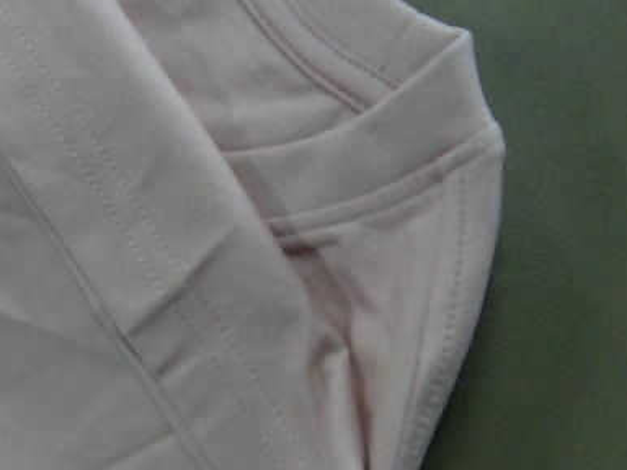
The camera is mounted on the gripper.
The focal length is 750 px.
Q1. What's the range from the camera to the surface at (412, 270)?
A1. 6.7 inches

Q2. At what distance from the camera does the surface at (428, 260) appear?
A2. 6.7 inches

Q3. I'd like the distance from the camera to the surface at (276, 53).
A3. 7.0 inches

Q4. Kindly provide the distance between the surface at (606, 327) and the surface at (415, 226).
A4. 1.9 inches

